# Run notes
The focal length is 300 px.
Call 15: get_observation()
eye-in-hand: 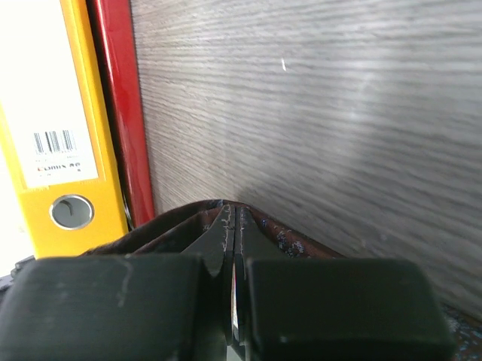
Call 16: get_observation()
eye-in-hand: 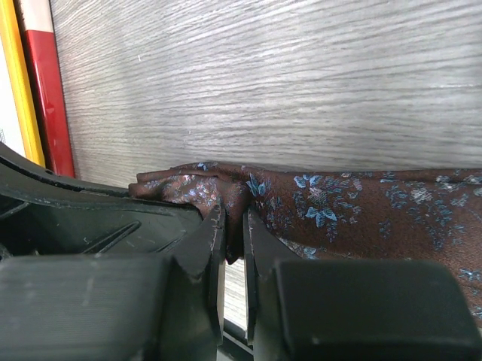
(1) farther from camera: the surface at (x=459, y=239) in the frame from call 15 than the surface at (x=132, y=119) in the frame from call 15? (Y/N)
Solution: N
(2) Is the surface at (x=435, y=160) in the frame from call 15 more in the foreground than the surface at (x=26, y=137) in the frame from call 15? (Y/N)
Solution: Y
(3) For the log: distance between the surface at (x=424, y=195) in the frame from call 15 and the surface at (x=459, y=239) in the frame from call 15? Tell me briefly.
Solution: Approximately 0.5 inches.
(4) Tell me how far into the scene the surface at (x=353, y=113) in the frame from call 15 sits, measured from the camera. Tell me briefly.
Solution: It's roughly 3.5 inches from the lens.
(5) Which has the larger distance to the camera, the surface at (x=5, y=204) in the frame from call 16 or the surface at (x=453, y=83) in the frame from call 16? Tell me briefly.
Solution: The surface at (x=5, y=204) in the frame from call 16 lies farther out.
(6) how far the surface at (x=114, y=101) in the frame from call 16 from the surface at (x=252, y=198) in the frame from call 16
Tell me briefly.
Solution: roughly 6.3 inches
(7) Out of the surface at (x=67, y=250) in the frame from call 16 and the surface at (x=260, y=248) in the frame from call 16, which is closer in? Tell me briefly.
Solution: The surface at (x=260, y=248) in the frame from call 16 is nearer.
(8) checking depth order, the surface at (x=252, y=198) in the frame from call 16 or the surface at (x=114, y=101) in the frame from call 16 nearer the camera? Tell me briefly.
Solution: I'd say the surface at (x=252, y=198) in the frame from call 16.
